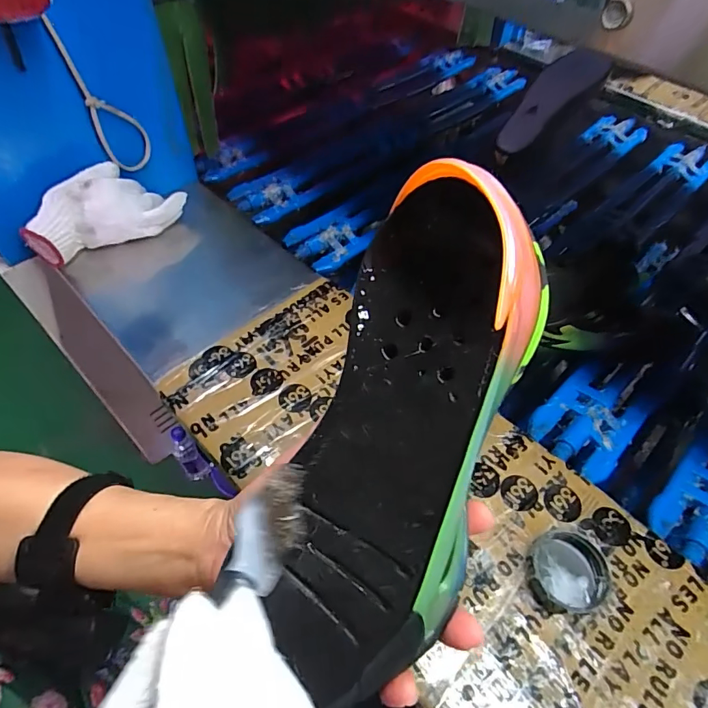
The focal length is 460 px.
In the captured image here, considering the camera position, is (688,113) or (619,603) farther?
(688,113)

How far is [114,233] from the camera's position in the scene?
1.920 ft

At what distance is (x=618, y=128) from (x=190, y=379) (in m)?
0.924

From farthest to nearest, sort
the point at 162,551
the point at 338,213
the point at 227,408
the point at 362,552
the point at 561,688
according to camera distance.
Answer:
the point at 338,213 → the point at 227,408 → the point at 561,688 → the point at 162,551 → the point at 362,552

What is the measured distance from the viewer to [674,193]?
81.2 centimetres

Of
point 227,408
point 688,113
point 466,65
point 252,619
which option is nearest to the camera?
point 252,619

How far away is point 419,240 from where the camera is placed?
22.2 centimetres

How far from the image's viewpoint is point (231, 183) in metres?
0.765

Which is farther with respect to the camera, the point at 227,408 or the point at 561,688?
the point at 227,408

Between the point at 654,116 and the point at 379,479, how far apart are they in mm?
1045

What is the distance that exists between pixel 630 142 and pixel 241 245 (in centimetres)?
77.0

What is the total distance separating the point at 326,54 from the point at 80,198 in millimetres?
708

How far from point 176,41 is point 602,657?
80.8cm

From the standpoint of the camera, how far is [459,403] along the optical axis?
0.200 meters

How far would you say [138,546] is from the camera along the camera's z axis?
271 mm

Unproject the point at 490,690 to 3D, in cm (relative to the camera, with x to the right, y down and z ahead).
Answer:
(10.1, 24.8, 34.0)

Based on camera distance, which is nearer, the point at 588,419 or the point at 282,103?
the point at 588,419

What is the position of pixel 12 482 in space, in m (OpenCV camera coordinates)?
(-0.217, 0.082, 0.293)

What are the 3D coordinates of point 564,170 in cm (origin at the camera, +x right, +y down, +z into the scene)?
(36.8, -32.0, 80.5)

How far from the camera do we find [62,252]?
560 mm

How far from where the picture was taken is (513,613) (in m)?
0.370

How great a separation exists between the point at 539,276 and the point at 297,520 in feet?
0.544

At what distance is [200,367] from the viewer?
0.497 m
